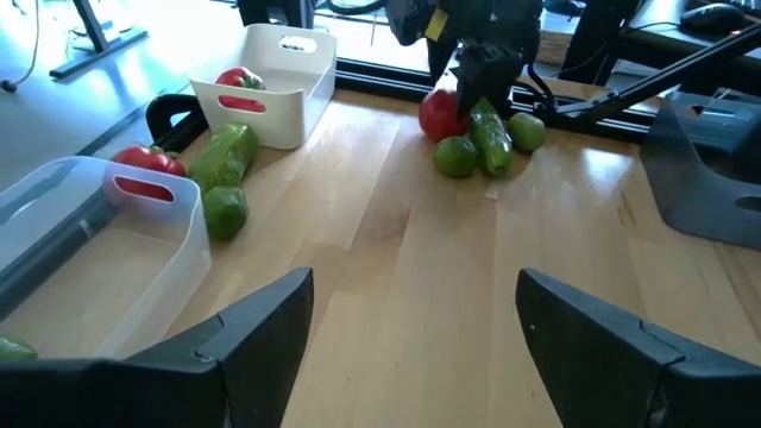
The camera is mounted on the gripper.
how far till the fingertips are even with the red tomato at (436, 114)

41.0 cm

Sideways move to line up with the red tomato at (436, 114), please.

5.6 cm right

